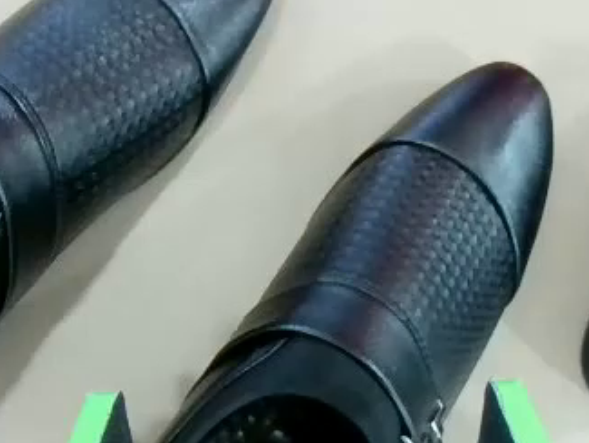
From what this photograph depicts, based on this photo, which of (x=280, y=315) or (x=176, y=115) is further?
(x=176, y=115)

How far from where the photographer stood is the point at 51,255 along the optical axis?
0.702 ft

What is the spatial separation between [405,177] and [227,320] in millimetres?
91

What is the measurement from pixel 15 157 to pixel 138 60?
0.060 metres

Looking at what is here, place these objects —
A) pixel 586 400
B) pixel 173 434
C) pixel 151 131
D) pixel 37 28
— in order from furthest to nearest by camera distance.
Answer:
pixel 586 400 → pixel 151 131 → pixel 37 28 → pixel 173 434

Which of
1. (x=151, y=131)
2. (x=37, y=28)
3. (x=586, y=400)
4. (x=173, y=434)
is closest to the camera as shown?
(x=173, y=434)

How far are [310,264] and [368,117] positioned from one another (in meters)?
0.097

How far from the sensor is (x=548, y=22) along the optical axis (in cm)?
30.1

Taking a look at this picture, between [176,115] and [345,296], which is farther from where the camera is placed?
[176,115]

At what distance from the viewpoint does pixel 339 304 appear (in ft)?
0.601

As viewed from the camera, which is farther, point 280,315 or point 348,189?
point 348,189

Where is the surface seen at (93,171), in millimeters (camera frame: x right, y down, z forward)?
(-66, -16, 208)

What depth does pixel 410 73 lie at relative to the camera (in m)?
0.286

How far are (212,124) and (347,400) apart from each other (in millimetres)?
145

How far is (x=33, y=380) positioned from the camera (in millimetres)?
245

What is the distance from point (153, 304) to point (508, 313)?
0.151 meters

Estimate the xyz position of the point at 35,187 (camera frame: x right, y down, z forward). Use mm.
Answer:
(-77, -10, 186)

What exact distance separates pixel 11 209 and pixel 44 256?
0.109 feet

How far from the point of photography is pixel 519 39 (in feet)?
0.974

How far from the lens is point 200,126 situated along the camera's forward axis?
255 millimetres

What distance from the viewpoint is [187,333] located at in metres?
0.256

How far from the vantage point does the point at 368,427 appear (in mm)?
163

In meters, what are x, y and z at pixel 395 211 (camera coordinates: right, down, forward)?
(0.033, -0.003, 0.215)
